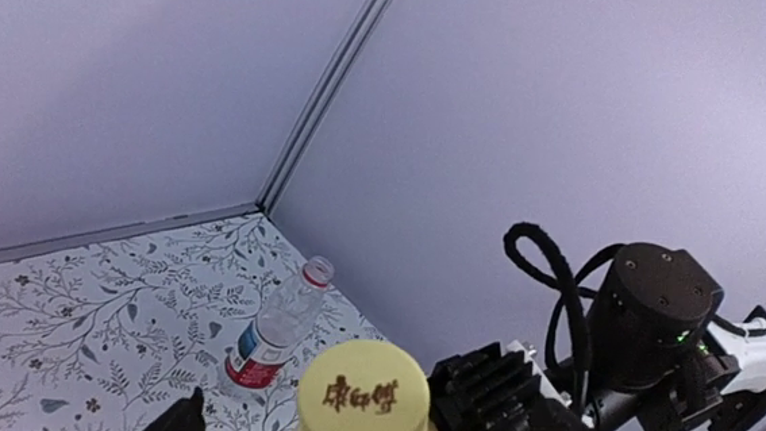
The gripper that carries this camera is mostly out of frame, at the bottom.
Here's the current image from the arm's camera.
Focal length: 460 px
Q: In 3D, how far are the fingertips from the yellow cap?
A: My estimate: 0.3 inches.
